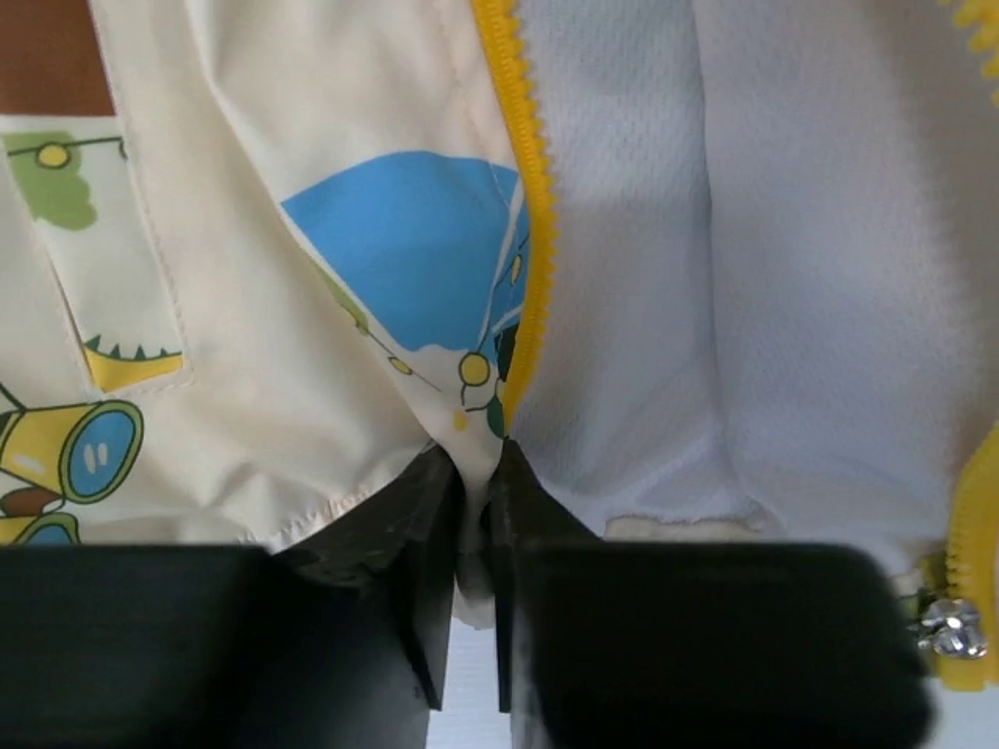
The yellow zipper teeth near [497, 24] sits 9.0 cm from the gripper's fingertips.
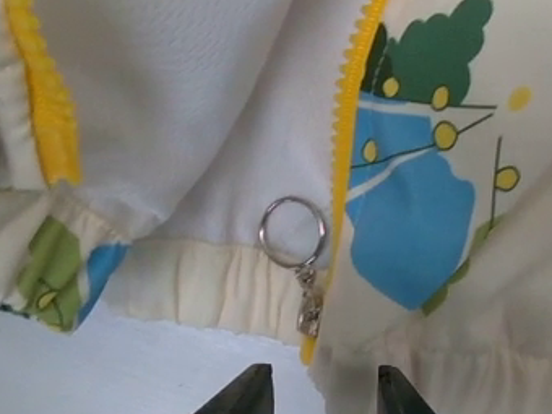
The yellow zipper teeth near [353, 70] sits 7.3 cm from the gripper's fingertips.
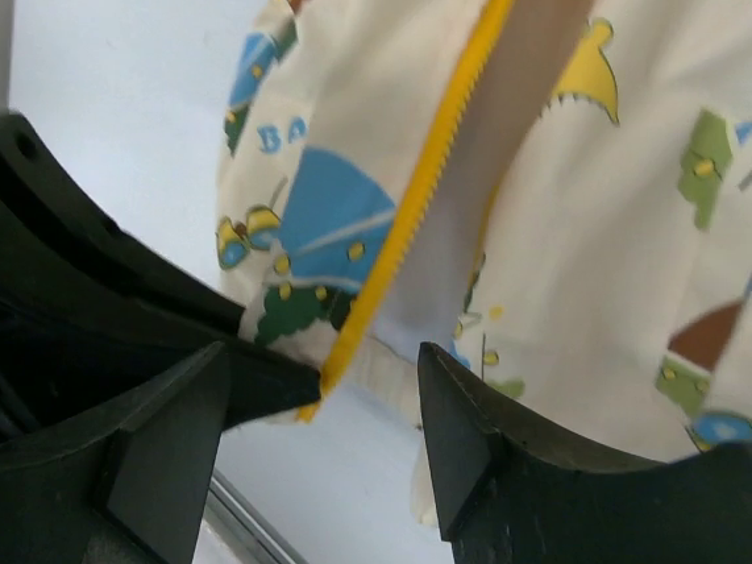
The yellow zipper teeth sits 6.3 cm from the gripper's fingertips.
